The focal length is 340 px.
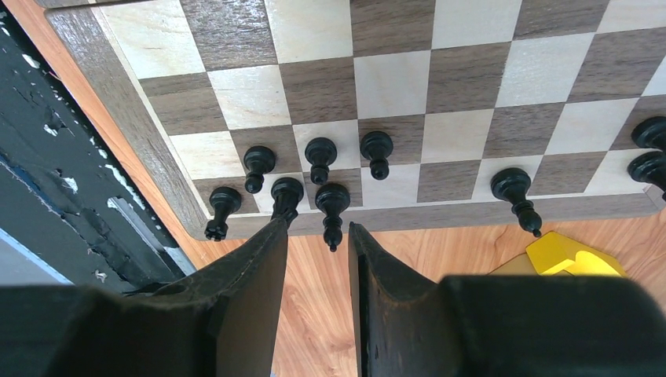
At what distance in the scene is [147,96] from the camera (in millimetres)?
148

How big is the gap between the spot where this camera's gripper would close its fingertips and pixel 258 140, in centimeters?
5.2

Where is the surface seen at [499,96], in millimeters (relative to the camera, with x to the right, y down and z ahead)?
(74, -39, 146)

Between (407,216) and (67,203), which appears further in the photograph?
(67,203)

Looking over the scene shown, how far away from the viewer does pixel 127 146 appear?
0.20 m

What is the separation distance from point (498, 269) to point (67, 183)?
331 millimetres

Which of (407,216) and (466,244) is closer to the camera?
(407,216)

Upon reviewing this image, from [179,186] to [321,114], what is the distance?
0.09m

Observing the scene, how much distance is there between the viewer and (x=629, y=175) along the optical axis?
6.95 inches

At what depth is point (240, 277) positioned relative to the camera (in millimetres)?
85

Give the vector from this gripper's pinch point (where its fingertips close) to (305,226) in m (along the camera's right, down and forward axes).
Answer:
(-0.009, 0.007, 0.061)

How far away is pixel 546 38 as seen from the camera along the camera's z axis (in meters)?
0.13

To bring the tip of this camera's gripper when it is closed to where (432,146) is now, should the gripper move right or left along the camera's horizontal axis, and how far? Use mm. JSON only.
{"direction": "right", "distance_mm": 56}

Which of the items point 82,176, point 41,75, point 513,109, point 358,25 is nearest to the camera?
point 358,25

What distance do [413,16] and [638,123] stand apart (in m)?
0.12

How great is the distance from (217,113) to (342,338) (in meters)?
0.32

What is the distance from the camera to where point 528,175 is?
0.17 metres

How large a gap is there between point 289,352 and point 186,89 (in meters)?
0.37

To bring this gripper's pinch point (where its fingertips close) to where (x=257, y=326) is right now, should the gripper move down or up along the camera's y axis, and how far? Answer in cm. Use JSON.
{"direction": "down", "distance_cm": 2.0}

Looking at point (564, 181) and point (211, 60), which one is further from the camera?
point (564, 181)

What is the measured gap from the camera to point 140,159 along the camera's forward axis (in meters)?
0.17

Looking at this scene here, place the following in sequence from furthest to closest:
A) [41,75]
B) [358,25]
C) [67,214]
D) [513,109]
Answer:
1. [67,214]
2. [41,75]
3. [513,109]
4. [358,25]

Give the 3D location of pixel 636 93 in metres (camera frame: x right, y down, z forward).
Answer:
(0.132, -0.040, 0.144)

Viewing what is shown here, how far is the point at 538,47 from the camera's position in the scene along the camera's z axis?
0.430ft

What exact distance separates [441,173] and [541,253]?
13.4 cm

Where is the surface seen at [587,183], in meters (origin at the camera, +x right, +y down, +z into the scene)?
(0.140, -0.002, 0.181)

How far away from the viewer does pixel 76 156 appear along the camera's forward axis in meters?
0.21
